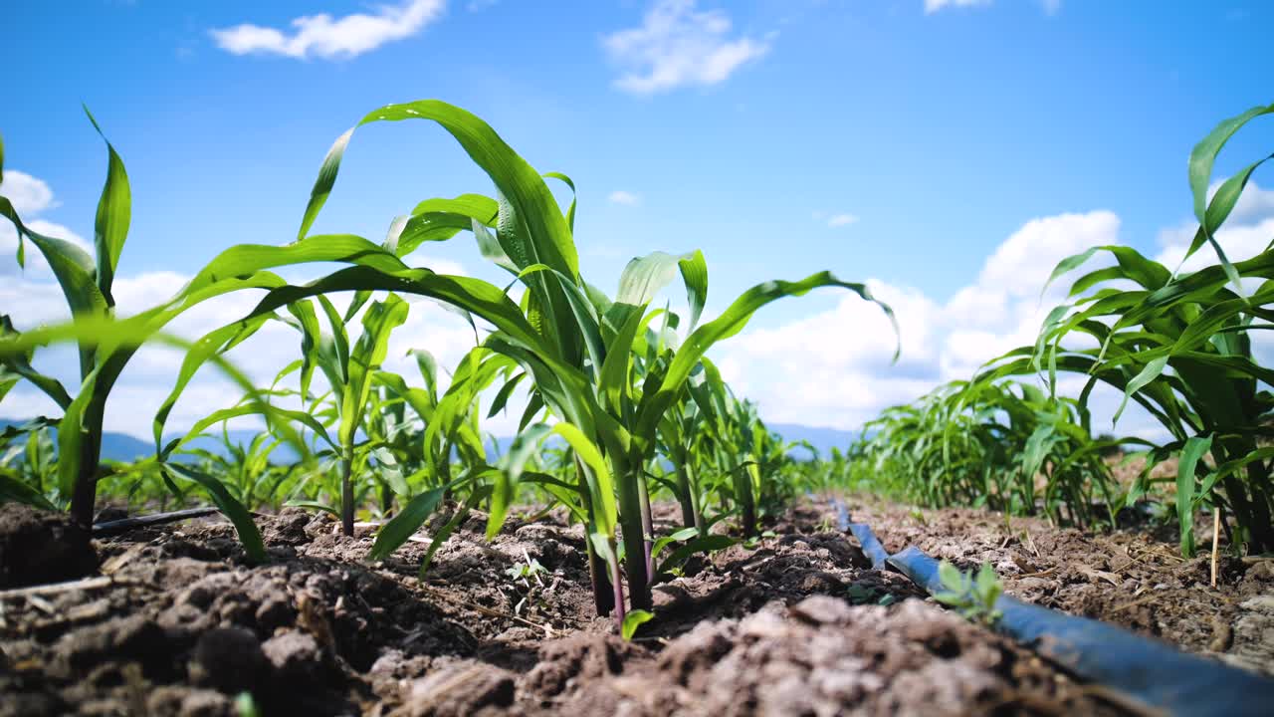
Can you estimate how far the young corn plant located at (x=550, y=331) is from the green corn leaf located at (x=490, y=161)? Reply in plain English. approx 156 millimetres
